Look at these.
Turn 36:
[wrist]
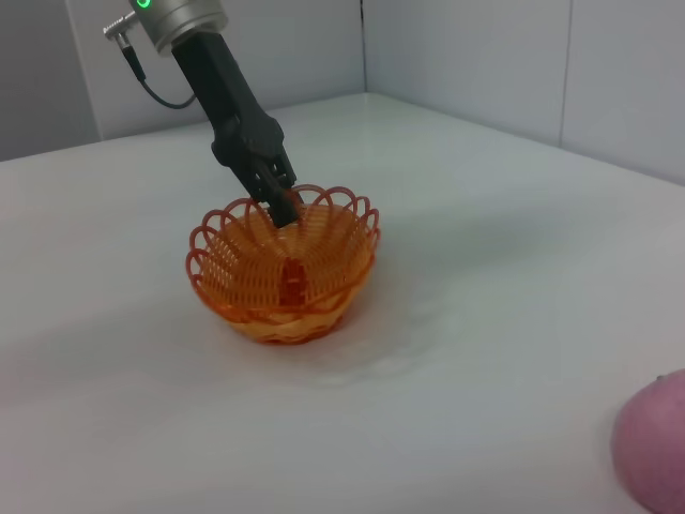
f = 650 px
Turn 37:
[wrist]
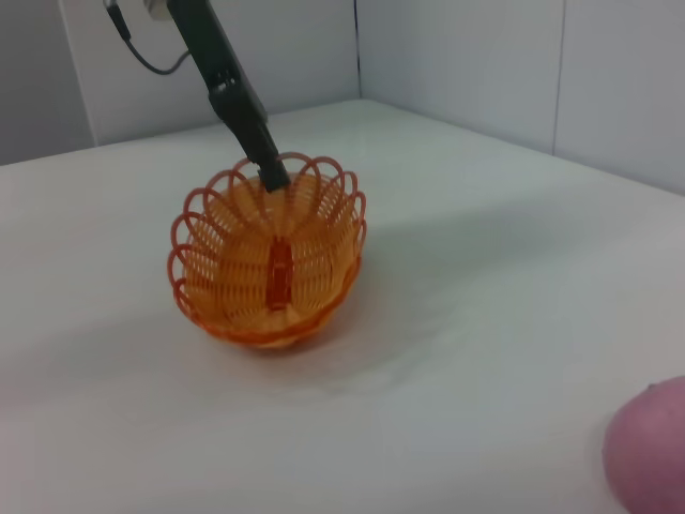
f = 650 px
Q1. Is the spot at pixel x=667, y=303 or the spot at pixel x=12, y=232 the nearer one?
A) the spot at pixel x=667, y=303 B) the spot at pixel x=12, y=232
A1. A

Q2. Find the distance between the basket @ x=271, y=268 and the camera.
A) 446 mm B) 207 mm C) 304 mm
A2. A

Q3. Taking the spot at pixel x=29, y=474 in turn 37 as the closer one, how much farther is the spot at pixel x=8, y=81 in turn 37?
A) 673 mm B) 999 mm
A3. A

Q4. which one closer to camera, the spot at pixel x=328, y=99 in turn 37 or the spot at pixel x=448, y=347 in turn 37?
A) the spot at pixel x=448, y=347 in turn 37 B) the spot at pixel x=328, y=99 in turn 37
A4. A

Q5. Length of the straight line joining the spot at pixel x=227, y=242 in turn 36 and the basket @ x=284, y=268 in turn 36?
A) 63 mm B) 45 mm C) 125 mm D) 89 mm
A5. B

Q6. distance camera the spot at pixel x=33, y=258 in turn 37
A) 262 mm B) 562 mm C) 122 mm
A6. B

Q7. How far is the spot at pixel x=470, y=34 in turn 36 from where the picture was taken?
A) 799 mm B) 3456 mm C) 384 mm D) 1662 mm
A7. A

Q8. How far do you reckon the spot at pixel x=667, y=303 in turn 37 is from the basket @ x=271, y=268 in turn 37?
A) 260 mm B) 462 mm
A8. A

